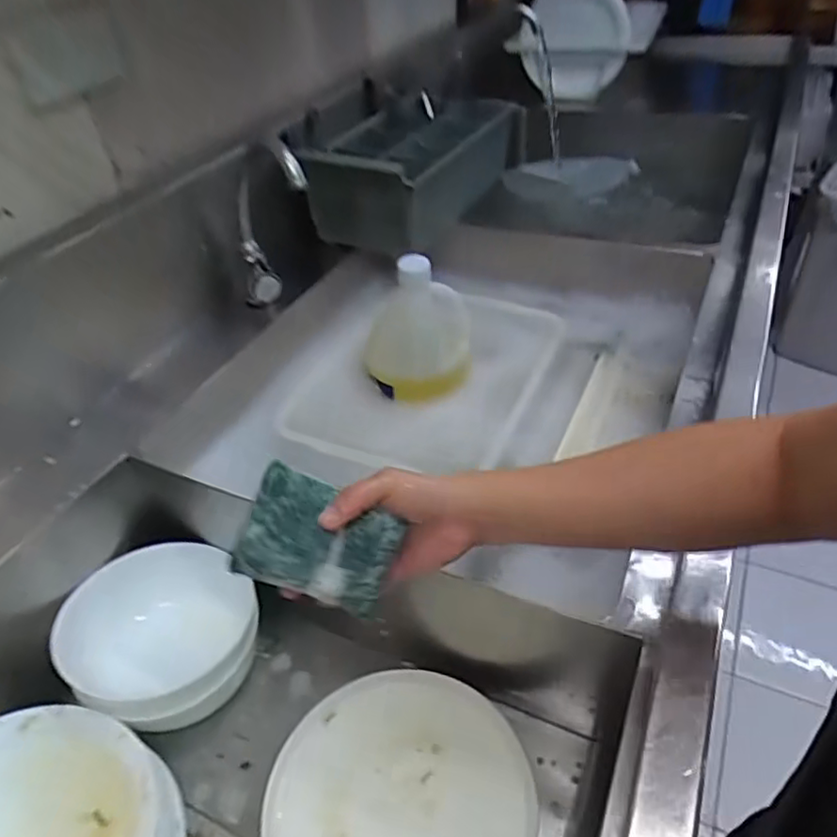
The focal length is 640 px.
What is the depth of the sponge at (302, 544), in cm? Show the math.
Opposite edges: (250, 513), (387, 573)
Physical size ≈ 10.3 cm
Apparent size = sqrt((387 - 250)^2 + (573 - 513)^2) = 150 px
Depth = focal length * physical size / apparent size = 640 * 10.3 / 150 = 43.9 cm
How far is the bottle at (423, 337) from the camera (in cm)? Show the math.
Opposite edges: (417, 253), (417, 403)
Physical size ≈ 19.6 cm
Apparent size = 403 - 253 = 150 px
Depth = focal length * physical size / apparent size = 640 * 19.6 / 150 = 83.6 cm
